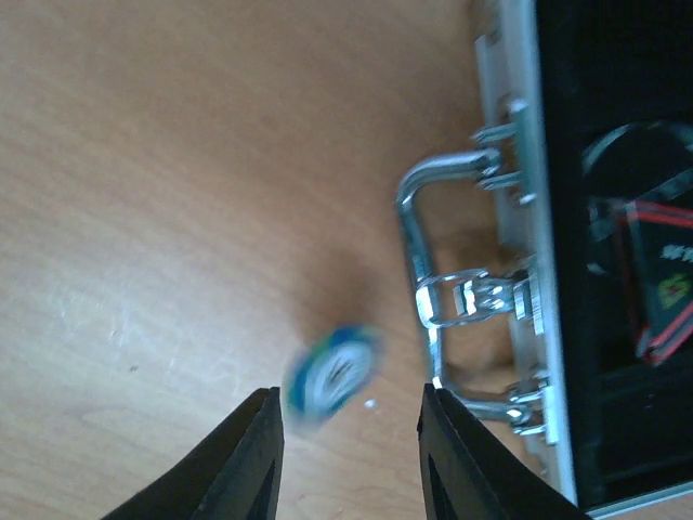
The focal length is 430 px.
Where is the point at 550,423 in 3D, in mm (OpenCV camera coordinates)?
(75, 60, 155)

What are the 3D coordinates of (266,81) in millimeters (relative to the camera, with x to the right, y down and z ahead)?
(-27, -60, 144)

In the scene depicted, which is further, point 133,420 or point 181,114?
point 133,420

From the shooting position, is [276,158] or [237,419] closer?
[237,419]

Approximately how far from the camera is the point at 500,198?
0.16 meters

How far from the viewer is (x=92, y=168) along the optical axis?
14.2 cm

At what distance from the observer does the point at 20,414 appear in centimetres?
16.0

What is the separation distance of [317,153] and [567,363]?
115 millimetres

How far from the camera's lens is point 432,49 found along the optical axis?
5.84 inches

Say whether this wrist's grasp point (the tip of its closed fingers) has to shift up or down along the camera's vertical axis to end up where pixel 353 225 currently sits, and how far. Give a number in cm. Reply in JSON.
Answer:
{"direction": "up", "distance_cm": 4.6}

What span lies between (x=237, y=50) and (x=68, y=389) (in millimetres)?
139

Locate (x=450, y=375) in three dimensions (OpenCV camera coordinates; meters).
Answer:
(0.044, 0.049, 0.179)

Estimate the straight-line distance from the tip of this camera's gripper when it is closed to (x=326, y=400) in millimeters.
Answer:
59

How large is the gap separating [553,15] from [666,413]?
0.17 meters

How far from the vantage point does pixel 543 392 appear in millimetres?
153

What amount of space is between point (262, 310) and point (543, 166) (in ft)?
0.36

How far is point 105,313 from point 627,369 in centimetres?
21.0

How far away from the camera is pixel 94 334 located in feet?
0.51

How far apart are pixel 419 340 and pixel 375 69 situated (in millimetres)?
105

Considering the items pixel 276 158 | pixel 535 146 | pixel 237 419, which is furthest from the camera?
pixel 276 158

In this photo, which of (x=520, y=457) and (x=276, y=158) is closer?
(x=276, y=158)

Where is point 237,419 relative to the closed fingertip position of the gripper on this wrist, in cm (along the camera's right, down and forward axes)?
(-2.0, -0.6, -2.1)

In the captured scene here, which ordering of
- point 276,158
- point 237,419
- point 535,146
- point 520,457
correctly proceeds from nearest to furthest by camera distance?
point 237,419, point 535,146, point 276,158, point 520,457

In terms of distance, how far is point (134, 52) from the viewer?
136 mm

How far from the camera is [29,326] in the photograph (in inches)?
5.99

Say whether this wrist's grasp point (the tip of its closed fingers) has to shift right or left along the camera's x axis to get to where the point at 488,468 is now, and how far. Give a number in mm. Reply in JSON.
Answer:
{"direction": "right", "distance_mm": 19}

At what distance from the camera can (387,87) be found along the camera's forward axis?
14.9 cm
